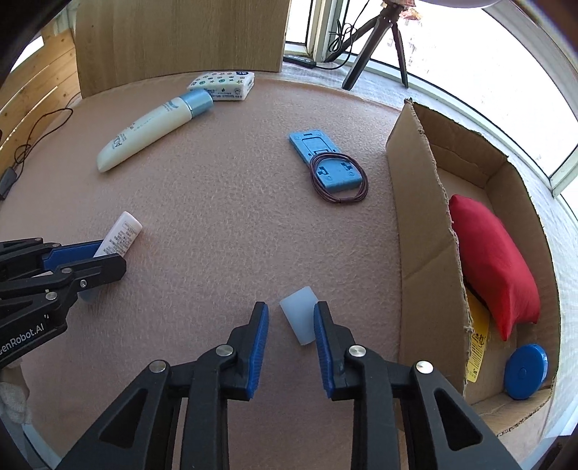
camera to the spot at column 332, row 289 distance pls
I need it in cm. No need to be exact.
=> 14 cm.
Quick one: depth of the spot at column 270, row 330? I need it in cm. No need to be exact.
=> 12 cm.
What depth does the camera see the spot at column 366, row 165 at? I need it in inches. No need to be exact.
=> 7 in.
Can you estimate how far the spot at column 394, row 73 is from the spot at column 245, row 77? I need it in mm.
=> 337 mm.
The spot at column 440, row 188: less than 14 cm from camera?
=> Yes.
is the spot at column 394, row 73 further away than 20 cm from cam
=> Yes.
